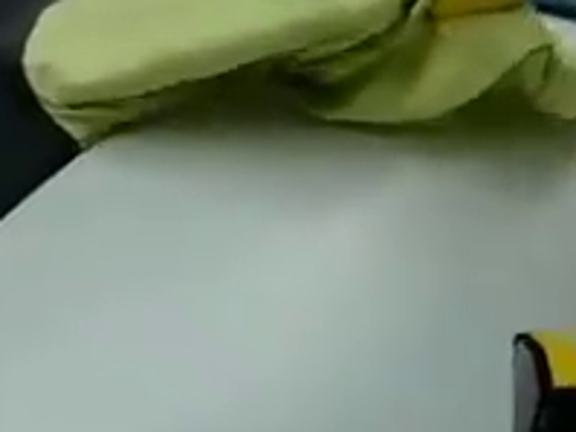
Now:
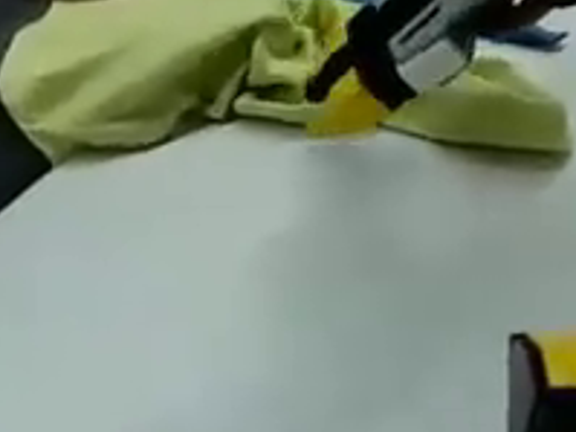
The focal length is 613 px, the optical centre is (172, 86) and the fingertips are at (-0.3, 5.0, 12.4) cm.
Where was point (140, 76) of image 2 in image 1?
[172, 53]
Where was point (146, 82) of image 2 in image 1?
[179, 59]
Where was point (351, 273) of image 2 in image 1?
[397, 254]
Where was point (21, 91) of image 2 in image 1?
[48, 71]
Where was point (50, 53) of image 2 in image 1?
[78, 31]
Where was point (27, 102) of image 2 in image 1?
[55, 83]
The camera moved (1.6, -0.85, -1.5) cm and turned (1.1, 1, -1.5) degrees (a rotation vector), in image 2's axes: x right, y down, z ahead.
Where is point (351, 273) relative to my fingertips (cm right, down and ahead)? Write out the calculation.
Match in image 1: (397, 254)
Lens distortion: too large to triangulate
Depth ≈ 26.0 cm
Right of the camera ≈ 8.1 cm
Down from the camera ≈ 8.4 cm
Offset = (right, down, depth) − fingertips = (8.1, 8.4, 26.0) − (-0.3, 5.0, 12.4) = (8.4, 3.4, 13.6) cm
Between the fingers? no
